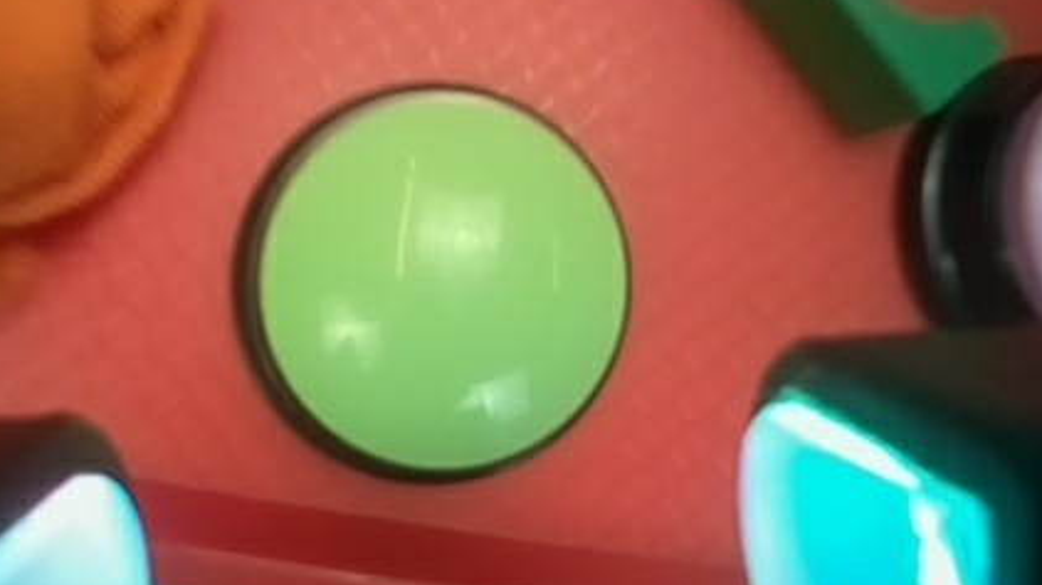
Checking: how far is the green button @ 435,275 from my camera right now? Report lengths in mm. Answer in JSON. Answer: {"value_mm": 150}
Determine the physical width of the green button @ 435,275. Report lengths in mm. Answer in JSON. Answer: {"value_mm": 75}
